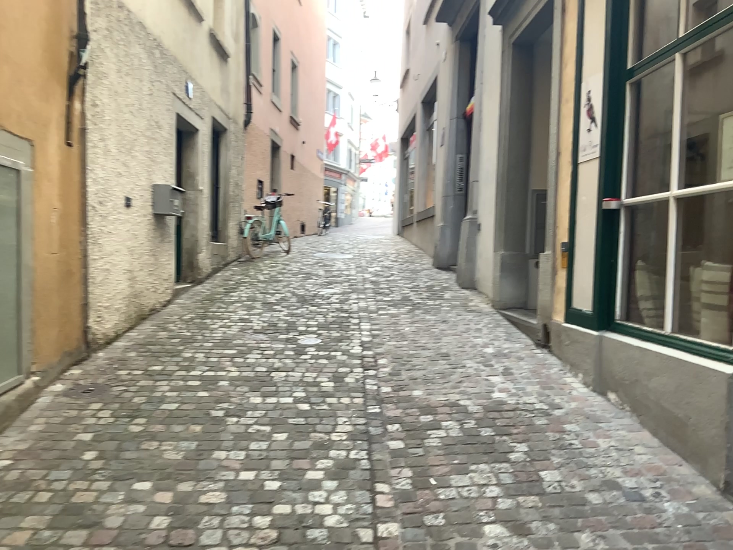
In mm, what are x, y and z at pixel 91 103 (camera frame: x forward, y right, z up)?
(4434, -1950, 1248)

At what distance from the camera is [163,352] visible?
4.64 m

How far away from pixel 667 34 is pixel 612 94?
424 mm

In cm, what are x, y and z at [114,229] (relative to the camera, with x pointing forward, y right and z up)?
(491, -197, 37)

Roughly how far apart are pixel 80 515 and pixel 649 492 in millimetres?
2356

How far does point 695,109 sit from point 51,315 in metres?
4.26

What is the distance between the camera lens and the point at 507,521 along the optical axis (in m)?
2.43

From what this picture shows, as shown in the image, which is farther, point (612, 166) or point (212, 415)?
point (612, 166)

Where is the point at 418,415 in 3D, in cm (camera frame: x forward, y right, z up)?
(352, 33, -81)

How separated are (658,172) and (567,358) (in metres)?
1.38

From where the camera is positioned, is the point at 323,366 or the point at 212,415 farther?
the point at 323,366

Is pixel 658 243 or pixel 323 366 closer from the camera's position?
pixel 658 243

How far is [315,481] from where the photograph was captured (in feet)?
8.98

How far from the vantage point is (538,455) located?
9.82 feet

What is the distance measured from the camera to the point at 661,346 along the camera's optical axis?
10.3 ft

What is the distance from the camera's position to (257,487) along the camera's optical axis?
2.68 meters

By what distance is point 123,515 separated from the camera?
2.43 meters

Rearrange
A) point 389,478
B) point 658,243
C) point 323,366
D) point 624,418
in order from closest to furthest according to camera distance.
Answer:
point 389,478 → point 624,418 → point 658,243 → point 323,366

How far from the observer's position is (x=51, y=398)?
3.63 meters

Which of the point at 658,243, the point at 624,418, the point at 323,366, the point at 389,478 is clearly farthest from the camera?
the point at 323,366

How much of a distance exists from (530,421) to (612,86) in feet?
6.85

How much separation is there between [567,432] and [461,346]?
1690mm

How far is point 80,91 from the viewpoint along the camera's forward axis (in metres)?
4.30
